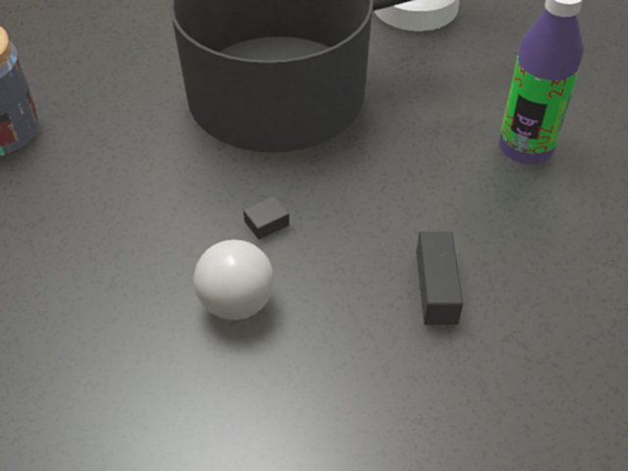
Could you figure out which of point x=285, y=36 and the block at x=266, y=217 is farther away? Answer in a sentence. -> It would be point x=285, y=36.
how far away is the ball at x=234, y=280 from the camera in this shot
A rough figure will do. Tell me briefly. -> 657 mm or so.
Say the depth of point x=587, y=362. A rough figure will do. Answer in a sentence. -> The camera is 675 mm from point x=587, y=362.
